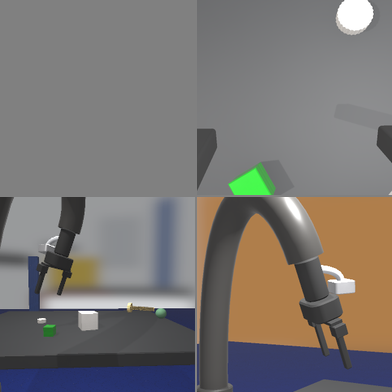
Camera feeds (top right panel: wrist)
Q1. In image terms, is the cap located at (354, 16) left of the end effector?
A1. No.

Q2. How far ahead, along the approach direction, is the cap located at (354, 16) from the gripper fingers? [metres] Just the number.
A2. 0.12

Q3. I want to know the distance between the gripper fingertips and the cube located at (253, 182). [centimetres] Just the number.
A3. 10

